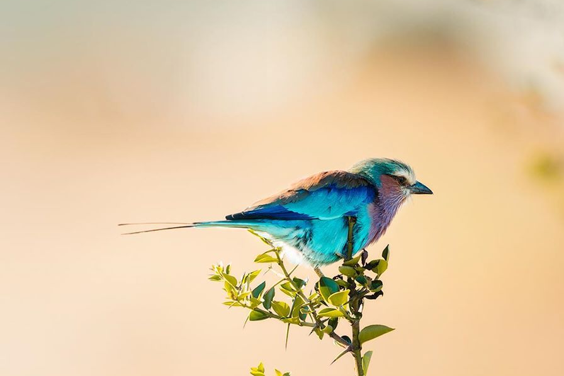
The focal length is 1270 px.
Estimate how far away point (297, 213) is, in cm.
145.9
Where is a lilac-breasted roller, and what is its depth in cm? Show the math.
Position in the image: (328, 209)
Edge pixels: (131, 232), (427, 188)
Apparent size = √((427 - 131)² + (232 - 188)²) = 299 px
Real size ≈ 35.2 cm
Distance from the camera = focal length × real size / apparent size = 1270 × 35.2 / 299 = 149.5 cm
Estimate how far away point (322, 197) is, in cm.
148.1
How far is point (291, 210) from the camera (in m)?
1.459
